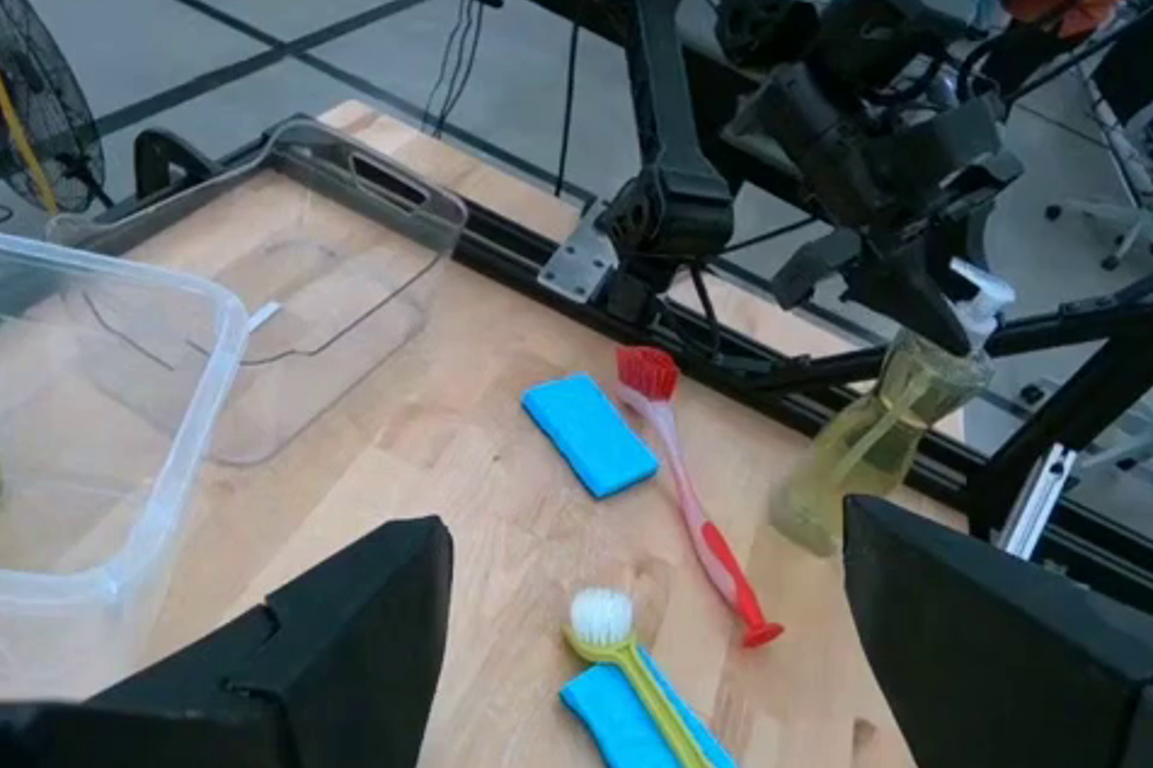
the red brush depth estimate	64.6 cm.
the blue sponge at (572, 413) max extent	10.7 cm.
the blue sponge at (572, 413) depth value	61.7 cm.
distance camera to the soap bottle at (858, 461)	55.6 cm.
